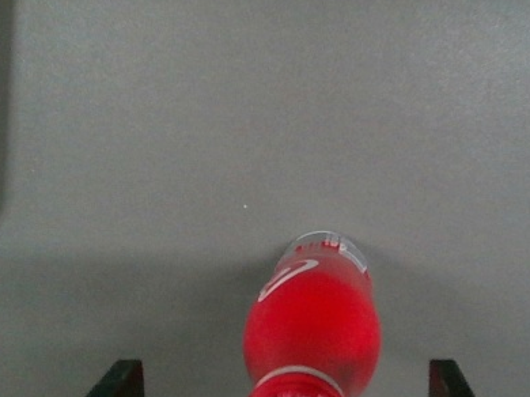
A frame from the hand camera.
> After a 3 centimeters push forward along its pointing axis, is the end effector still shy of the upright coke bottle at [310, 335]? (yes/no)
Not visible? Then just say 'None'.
No
